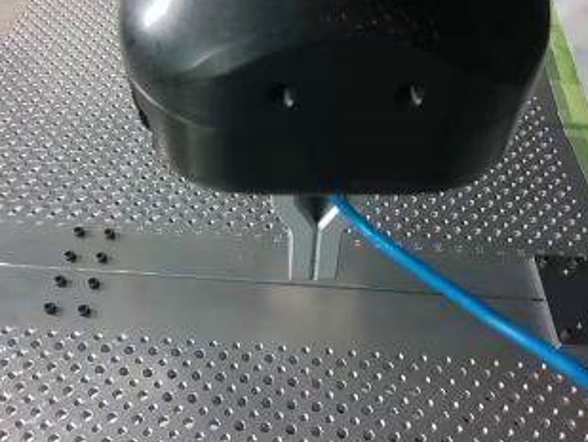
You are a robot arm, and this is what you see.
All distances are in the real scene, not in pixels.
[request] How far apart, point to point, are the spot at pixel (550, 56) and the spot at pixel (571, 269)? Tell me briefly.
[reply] Approximately 38.6 cm.
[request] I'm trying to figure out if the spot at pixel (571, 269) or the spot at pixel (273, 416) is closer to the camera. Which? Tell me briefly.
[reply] Going with the spot at pixel (273, 416).
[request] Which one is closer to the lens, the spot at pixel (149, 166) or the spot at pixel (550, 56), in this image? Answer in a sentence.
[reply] That's the spot at pixel (149, 166).
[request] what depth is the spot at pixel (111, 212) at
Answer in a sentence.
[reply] The depth is 58.8 cm.
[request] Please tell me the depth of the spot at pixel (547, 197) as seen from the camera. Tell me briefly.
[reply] Estimated at 63.4 cm.
